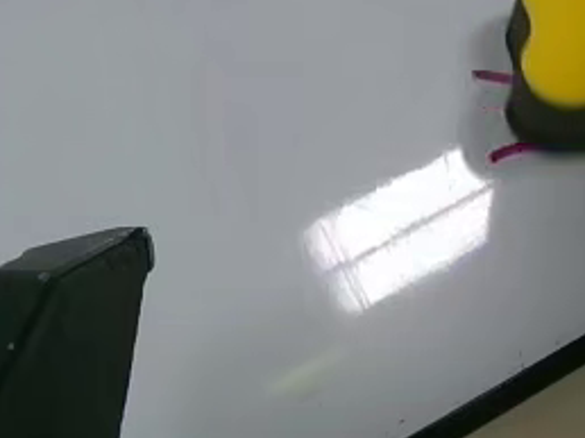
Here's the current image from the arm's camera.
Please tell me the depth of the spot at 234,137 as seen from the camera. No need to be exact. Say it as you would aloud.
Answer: Seventeen centimetres
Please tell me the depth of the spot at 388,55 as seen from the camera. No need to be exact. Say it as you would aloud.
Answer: Eighteen centimetres
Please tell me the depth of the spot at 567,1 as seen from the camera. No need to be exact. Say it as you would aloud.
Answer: Seventeen centimetres
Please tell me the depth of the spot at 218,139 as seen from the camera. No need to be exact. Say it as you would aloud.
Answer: Seventeen centimetres
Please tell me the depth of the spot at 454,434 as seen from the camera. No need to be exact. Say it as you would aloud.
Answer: Sixteen centimetres
